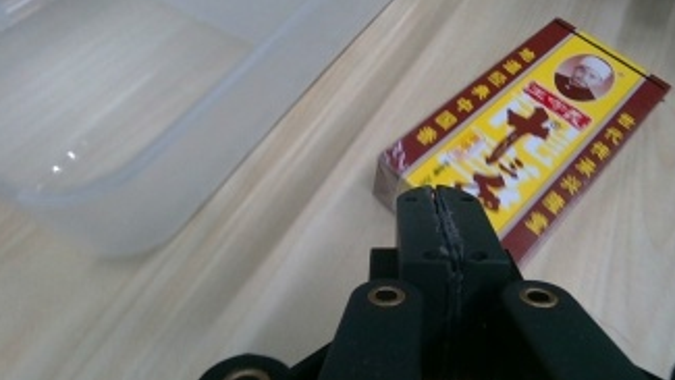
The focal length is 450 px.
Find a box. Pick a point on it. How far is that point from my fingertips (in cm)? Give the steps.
Where the fingertips would meet: pixel (433, 225), depth ≈ 11.4 cm
Box: pixel (524, 138), depth ≈ 16.3 cm
Forward = object depth − fingertip depth = 16.3 − 11.4 = 4.9 cm
Right of the fingertips ≈ 3.7 cm
Down from the fingertips ≈ -2.8 cm
Total distance = √(forward² + right² + down²) = √(4.9² + 3.7² + (-2.8)²) = 6.7 cm
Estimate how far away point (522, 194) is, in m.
0.150
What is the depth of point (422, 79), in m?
0.207
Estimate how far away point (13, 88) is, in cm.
17.5
